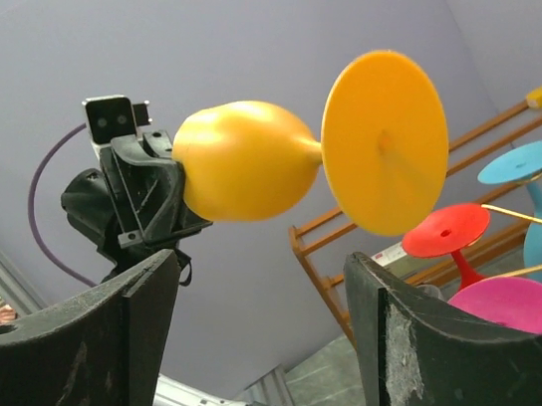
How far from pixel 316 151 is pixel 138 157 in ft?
0.553

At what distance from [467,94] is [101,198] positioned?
31.32 inches

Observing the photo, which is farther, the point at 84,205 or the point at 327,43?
the point at 327,43

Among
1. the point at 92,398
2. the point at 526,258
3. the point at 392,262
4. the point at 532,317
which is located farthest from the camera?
the point at 392,262

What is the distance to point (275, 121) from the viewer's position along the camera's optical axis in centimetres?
22.3

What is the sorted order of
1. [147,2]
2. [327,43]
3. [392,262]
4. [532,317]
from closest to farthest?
[532,317]
[392,262]
[147,2]
[327,43]

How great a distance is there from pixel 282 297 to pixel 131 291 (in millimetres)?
758

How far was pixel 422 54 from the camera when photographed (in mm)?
819

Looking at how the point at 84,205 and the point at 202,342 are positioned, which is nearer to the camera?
the point at 84,205

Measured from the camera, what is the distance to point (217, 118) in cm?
24.4

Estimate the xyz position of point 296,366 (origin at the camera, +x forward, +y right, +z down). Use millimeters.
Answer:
(840, 55, 355)

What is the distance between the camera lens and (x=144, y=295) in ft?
0.376

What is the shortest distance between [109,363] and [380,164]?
11.9 cm

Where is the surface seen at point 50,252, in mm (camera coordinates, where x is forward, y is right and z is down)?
(730, -412, 92)

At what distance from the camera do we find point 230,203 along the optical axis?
241 mm

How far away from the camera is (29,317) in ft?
0.297

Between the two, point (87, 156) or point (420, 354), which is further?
point (87, 156)

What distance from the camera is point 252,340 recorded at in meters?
0.845

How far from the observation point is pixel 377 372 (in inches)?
4.00

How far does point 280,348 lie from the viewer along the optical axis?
85.9 cm

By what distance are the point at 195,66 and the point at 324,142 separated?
66.8 centimetres

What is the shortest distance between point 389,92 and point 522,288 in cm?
16.6

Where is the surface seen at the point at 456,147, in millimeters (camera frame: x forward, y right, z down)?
(623, 298, -89)
